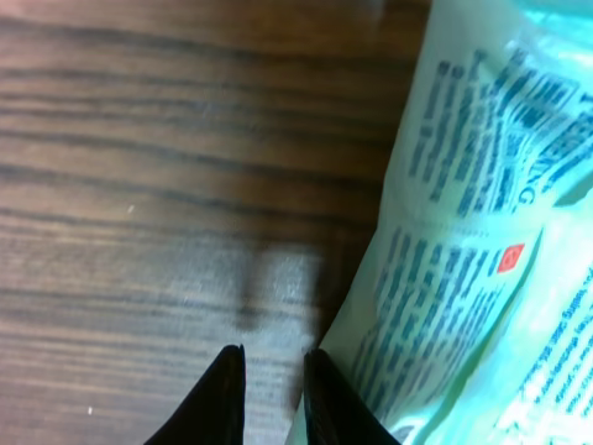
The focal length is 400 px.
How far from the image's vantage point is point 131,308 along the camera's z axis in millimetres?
102

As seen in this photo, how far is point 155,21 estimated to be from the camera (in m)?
0.074

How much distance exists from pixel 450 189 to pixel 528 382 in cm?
5.8

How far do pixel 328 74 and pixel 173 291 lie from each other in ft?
0.206

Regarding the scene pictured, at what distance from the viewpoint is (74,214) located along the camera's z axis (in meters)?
0.091

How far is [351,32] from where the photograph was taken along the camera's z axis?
2.94 inches

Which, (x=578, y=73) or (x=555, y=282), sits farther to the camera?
(x=555, y=282)

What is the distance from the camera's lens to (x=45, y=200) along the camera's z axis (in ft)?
0.295

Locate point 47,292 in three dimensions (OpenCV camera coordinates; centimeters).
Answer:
(-6.5, 1.8, 10.1)

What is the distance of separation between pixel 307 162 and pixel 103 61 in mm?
45

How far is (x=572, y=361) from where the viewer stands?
9.7 cm

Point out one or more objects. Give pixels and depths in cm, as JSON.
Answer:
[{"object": "brown wooden table", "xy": [72, 186], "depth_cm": 8.8}, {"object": "pale teal printed plastic packet", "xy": [505, 247], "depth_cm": 7.9}]

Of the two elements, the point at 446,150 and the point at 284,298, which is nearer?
the point at 446,150

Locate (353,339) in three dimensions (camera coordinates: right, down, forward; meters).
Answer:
(0.013, 0.027, 0.093)

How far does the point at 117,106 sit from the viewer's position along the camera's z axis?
8.1cm

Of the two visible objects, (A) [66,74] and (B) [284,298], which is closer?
(A) [66,74]

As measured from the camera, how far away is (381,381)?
0.089 m

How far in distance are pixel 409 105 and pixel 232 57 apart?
0.115 ft
